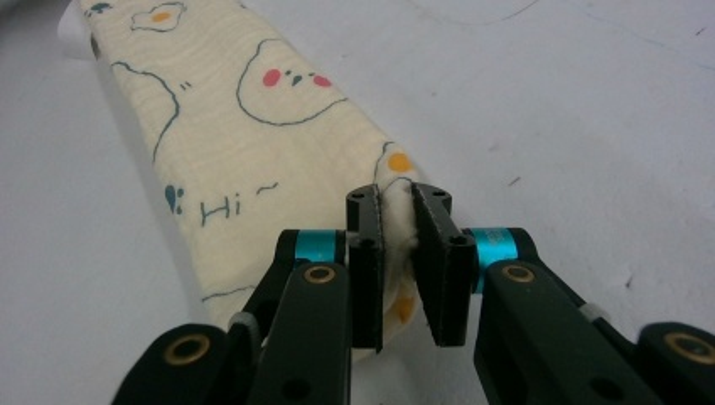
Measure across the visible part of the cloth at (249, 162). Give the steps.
Real size ≈ 7.9 cm
Opposite edges: (166, 198), (364, 115)
Apparent size = sqrt((364 - 166)^2 + (198 - 115)^2) = 215 px
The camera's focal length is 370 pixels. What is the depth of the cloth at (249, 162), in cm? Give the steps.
Depth = focal length * real size / apparent size = 370 * 7.9 / 215 = 13.6 cm
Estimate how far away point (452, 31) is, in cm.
15.7
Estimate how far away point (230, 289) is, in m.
0.103
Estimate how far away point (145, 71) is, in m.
0.188
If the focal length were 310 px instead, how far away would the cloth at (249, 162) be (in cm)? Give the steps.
Depth = focal length * real size / apparent size = 310 * 7.9 / 215 = 11.4 cm
